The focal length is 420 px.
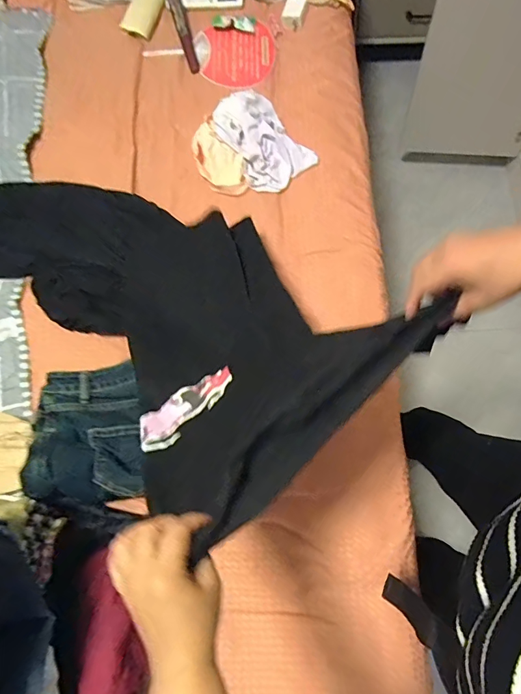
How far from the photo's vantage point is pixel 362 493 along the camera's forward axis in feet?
2.341

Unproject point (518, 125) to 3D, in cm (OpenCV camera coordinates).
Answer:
(87.9, -74.9, 134.5)

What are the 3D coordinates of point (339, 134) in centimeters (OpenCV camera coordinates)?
(19.3, -49.8, 99.2)

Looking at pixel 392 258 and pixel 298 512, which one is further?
pixel 392 258

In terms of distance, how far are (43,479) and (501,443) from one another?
739 millimetres

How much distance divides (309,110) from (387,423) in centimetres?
76.5

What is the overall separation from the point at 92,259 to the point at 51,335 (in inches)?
6.72

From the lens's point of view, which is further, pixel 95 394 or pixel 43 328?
pixel 43 328

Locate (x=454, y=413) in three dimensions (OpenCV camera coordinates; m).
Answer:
(0.694, 0.239, 1.388)

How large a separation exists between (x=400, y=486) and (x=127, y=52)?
1.251 m

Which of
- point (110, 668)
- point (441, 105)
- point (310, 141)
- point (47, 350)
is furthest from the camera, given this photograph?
point (441, 105)

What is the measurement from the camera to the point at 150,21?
1.167 m

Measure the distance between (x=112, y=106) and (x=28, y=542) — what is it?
988 millimetres

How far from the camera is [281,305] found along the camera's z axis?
65.7 centimetres

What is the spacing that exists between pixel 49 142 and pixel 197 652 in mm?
1109

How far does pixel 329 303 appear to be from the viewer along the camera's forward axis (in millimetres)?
832

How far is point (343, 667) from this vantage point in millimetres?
633

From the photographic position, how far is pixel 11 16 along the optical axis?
1233 millimetres

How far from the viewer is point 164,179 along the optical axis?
100.6 cm

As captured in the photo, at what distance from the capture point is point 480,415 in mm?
1367

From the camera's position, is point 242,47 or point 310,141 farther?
point 242,47

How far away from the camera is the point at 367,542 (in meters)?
0.677

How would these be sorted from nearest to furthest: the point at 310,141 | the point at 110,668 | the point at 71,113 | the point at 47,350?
the point at 110,668 < the point at 47,350 < the point at 310,141 < the point at 71,113
